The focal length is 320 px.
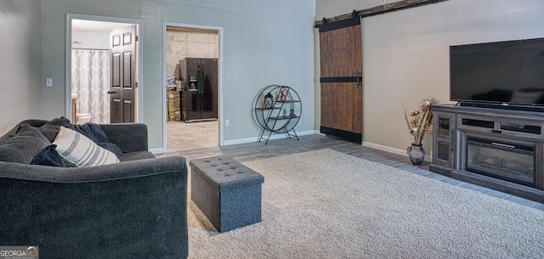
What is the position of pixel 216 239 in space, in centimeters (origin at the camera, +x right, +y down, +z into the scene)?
(-39, 78, 229)

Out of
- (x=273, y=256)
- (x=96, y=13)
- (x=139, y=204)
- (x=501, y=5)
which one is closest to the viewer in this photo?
(x=139, y=204)

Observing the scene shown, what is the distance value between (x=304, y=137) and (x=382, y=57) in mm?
2212

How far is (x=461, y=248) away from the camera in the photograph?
2.15 metres

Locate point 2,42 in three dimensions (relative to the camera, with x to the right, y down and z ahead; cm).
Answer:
(-195, -63, 234)

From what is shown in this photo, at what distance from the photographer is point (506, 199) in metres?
3.09

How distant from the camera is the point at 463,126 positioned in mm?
3686

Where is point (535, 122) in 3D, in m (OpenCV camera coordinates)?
(2.50, -0.06, 3.07)

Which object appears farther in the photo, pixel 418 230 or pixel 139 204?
pixel 418 230

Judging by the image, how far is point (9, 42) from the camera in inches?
101

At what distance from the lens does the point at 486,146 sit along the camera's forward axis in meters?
3.52

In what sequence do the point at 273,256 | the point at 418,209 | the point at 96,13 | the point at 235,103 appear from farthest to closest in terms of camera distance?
the point at 235,103 > the point at 96,13 > the point at 418,209 > the point at 273,256

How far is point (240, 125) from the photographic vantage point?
6008 millimetres

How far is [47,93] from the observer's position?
4.41 meters

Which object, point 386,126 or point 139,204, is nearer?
point 139,204

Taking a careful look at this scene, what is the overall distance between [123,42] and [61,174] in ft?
14.8

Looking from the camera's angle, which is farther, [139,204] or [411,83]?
[411,83]

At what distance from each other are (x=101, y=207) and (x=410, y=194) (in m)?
2.79

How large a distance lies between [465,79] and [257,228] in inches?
121

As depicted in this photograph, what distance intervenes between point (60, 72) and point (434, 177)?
16.7ft

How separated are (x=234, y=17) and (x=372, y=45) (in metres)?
2.45

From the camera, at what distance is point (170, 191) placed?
1.65m

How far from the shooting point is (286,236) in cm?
233
